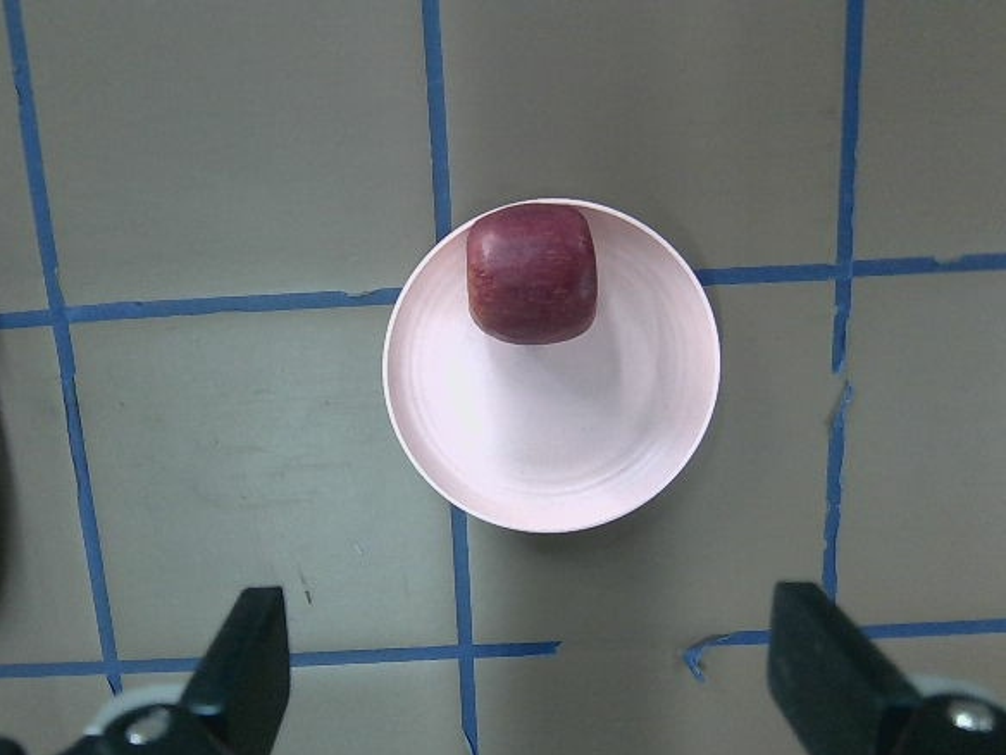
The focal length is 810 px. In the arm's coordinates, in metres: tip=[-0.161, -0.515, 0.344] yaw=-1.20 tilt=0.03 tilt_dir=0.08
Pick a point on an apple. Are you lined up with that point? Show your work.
Apple: pixel (529, 250)
Spot straight below the gripper: (495, 377)
Error right in the image ~ 0.017 m
Error up in the image ~ 0.074 m
Image right, in the arm's axes = (cos(yaw), sin(yaw)) = (cos(-1.20), sin(-1.20)) = (0.362, -0.932)
Image up, in the arm's axes = (-sin(yaw), cos(yaw)) = (0.932, 0.362)
Move = error right * image right + error up * image up = 0.017 * (0.362, -0.932) + 0.074 * (0.932, 0.362) = (0.075, 0.011) m
New position = tip + move = (-0.161, -0.515) + (0.075, 0.011) = (-0.086, -0.504) m
Distance to move = sqrt(0.075**2 + 0.011**2) = 0.076 m
Lined up (within 0.02 m)? 0.076 >= 0.02, so no
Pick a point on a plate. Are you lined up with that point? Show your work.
Plate: pixel (545, 438)
Spot straight below the gripper: (495, 377)
Error right in the image ~ 0.030 m
Error up in the image ~ -0.039 m
Image right, in the arm's axes = (cos(yaw), sin(yaw)) = (cos(-1.20), sin(-1.20)) = (0.362, -0.932)
Image up, in the arm's axes = (-sin(yaw), cos(yaw)) = (0.932, 0.362)
Move = error right * image right + error up * image up = 0.030 * (0.362, -0.932) + (-0.039) * (0.932, 0.362) = (-0.025, -0.042) m
New position = tip + move = (-0.161, -0.515) + (-0.025, -0.042) = (-0.186, -0.557) m
Distance to move = sqrt((-0.025)**2 + (-0.042)**2) = 0.049 m
Lined up (within 0.02 m)? 0.049 >= 0.02, so no
